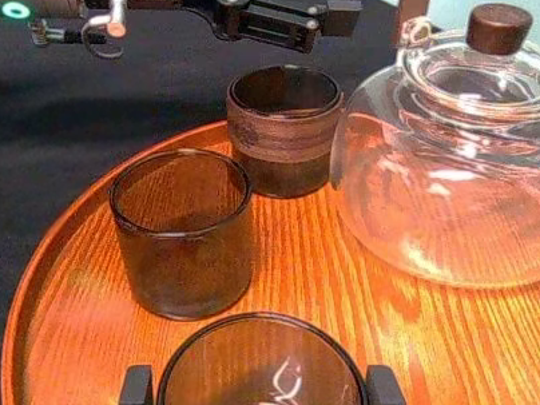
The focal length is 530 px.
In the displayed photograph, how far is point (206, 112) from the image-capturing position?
1.408 feet

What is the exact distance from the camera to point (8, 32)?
22.69 inches

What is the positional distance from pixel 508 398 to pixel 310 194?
16.2cm

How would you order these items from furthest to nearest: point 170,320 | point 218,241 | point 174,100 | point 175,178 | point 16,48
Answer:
point 16,48
point 174,100
point 175,178
point 170,320
point 218,241

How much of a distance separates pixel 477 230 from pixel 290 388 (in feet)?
0.382

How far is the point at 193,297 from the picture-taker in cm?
25.0

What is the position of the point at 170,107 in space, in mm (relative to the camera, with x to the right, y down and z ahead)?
(-83, -79, 438)

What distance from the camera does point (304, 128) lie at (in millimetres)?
302

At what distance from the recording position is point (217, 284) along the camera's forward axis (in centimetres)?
25.1

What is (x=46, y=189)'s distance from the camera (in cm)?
34.9

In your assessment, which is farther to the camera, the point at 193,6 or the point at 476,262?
the point at 193,6

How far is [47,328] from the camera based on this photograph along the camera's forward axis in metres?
0.252

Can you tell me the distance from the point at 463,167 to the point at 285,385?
0.126m

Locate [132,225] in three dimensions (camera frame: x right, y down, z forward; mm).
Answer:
(-60, 10, 228)

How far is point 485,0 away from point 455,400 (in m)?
0.414

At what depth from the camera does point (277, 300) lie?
10.60 inches

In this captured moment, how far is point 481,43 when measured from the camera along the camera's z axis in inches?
9.81

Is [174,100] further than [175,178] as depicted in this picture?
Yes

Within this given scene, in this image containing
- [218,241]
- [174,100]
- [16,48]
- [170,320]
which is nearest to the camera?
[218,241]

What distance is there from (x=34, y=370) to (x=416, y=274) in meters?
0.192

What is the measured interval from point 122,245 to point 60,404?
0.075 meters

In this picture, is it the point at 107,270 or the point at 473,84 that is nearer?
the point at 473,84

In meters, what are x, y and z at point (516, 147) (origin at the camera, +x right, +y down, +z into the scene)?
(0.108, -0.024, 0.237)
